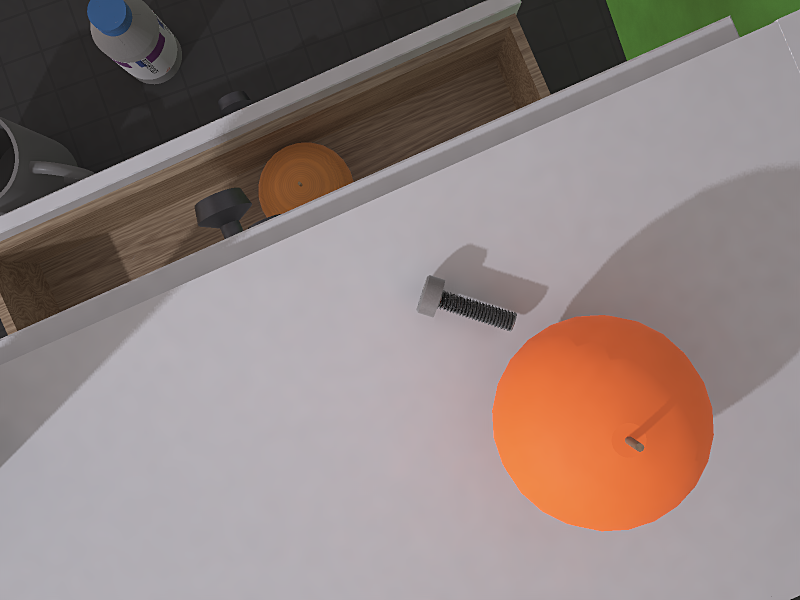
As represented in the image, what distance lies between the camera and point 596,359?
23.1 cm

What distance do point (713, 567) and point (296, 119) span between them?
426 mm

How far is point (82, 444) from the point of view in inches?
11.46

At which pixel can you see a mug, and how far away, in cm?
(32, 166), 58.4 cm

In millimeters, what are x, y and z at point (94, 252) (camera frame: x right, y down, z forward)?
(-273, -42, 662)

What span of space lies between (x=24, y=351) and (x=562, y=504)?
22.3 cm

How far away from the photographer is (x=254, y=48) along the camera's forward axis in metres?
0.676

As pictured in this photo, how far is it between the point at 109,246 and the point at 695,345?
1.747 ft

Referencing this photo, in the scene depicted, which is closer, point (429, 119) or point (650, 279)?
point (650, 279)

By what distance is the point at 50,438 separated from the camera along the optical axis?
0.955ft

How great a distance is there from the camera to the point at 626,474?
0.737 feet

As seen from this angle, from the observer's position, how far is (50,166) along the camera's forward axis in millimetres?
584

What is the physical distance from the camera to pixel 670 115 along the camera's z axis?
0.289 meters

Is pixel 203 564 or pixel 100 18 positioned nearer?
pixel 203 564

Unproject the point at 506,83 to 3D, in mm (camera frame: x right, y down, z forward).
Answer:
(94, -192, 656)

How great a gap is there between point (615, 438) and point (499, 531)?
8.8 cm

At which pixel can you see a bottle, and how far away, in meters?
[135,39], 0.591 meters

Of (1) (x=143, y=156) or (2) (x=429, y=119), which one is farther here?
(2) (x=429, y=119)

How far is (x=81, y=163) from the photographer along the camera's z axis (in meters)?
0.677
